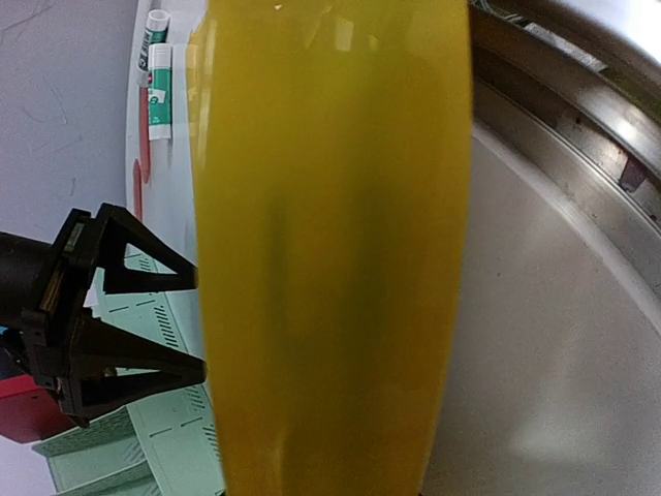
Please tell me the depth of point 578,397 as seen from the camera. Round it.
5 cm
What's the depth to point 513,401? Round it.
7 cm
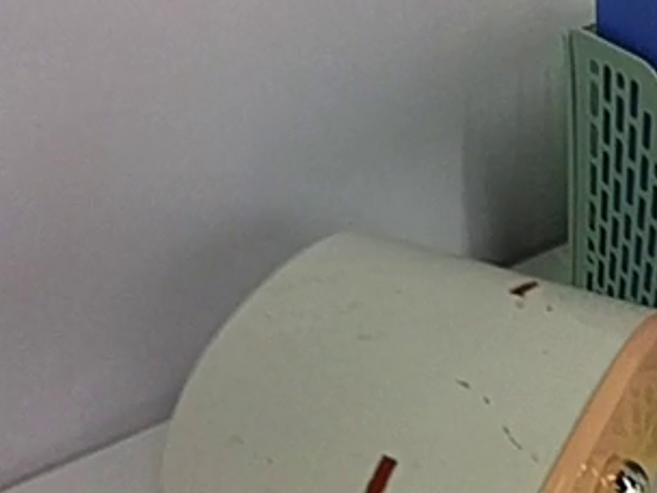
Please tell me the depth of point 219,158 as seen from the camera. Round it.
55 cm
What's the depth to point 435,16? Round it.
55 cm
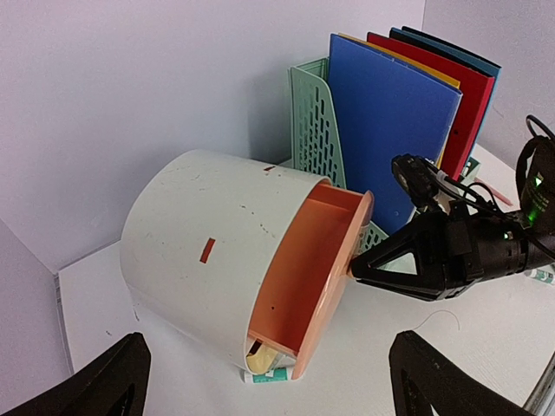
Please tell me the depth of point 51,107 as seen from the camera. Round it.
36 cm
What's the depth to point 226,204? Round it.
26 cm
